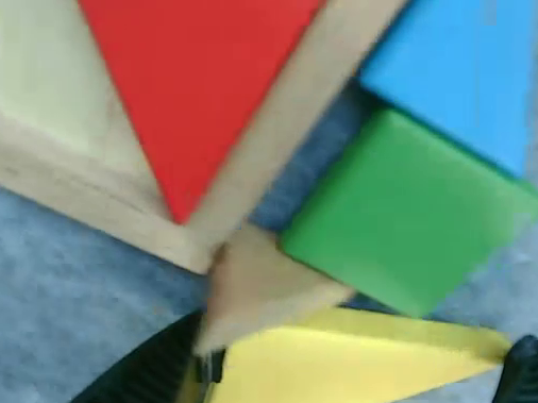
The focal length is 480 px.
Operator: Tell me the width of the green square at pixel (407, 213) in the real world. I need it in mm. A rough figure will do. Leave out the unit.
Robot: 35
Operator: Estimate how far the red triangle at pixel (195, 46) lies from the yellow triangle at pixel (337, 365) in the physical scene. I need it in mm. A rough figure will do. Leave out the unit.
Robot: 75
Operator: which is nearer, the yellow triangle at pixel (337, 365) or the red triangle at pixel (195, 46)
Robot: red triangle
